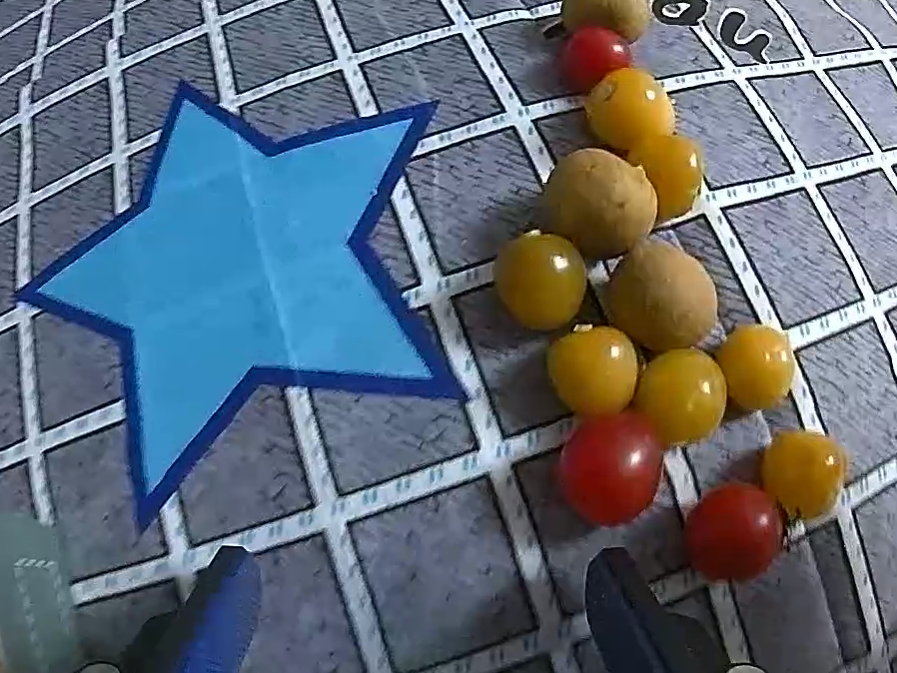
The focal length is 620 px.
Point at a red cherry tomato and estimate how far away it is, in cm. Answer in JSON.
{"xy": [610, 464], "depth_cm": 11.9}
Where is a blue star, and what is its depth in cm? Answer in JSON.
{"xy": [239, 275], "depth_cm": 15.6}
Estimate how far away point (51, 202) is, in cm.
17.1
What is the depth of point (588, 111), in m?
0.15
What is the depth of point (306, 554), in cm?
13.7
